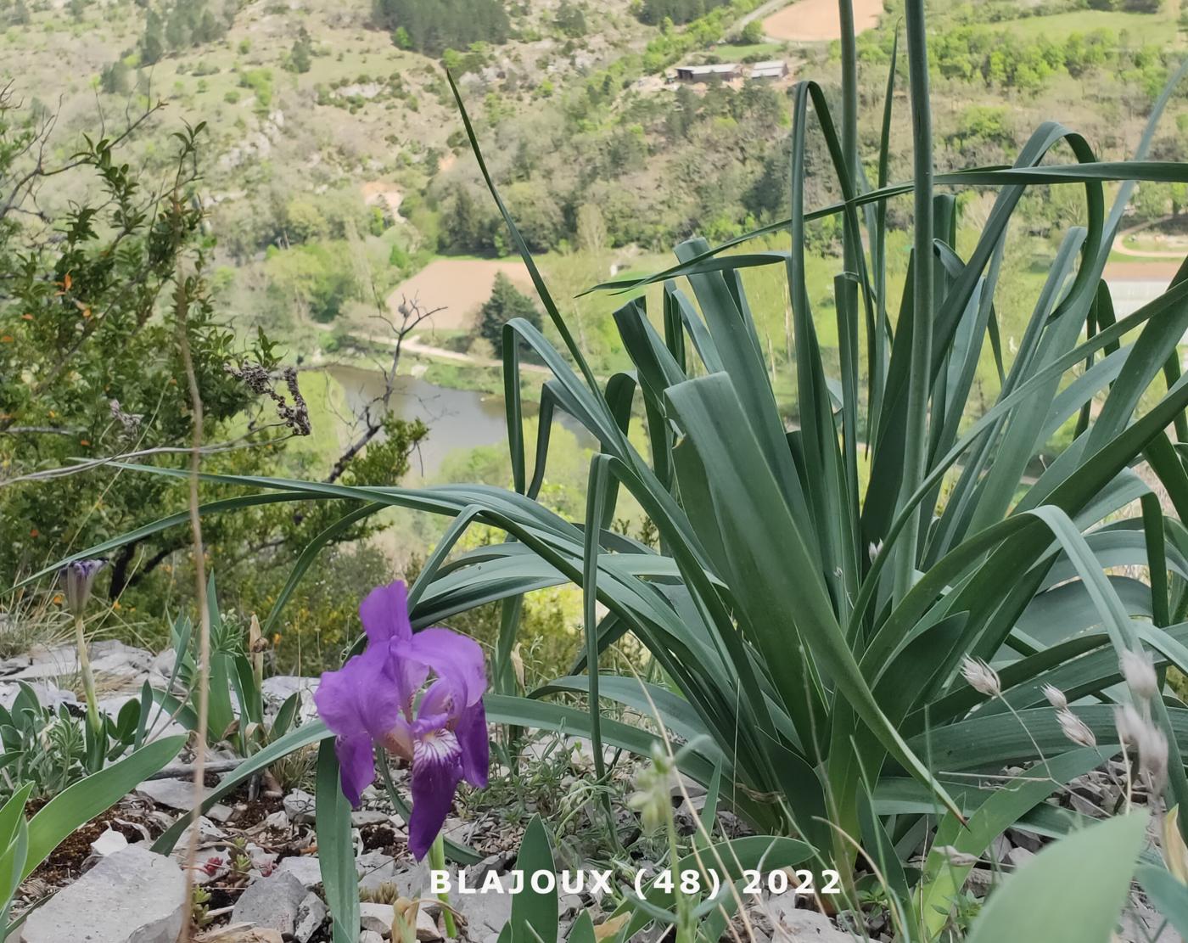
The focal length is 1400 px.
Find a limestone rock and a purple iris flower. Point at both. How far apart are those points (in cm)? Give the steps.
Limestone rock: at (115, 903), depth ≈ 56.5 cm
Purple iris flower: at (406, 721), depth ≈ 53.6 cm
Gap across the image ≈ 14.4 cm
Depth gap = 56.5 − 53.6 = 2.9 cm
Total distance = √(gap across the image² + depth gap²) = √(14.4² + 2.9²) = 14.7 cm
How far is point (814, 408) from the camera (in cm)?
59.5
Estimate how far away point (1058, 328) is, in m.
0.617
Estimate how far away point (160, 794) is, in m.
0.621
